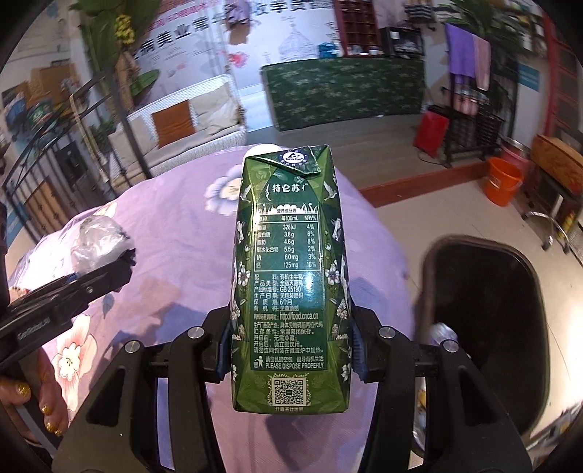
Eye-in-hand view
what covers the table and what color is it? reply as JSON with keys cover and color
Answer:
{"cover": "tablecloth", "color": "purple"}
What is the distance between the camera and the green milk carton seen at (290, 277)?
Answer:
85 mm
How far back from the lens is the spot at pixel (275, 425)?
Answer:
121 mm
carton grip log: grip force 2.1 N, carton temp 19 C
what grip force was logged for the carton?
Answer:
2.1 N
how far past the spot at pixel (259, 378) is the spot at pixel (314, 126), depth-wise
Answer:
2039 mm
How far is the spot at pixel (418, 130) from where the picture was taken?
Answer:
1389 mm
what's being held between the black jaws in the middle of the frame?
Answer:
It's a green drink carton with Chinese text printed on it.
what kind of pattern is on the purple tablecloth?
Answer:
It has pale flowers printed on it.
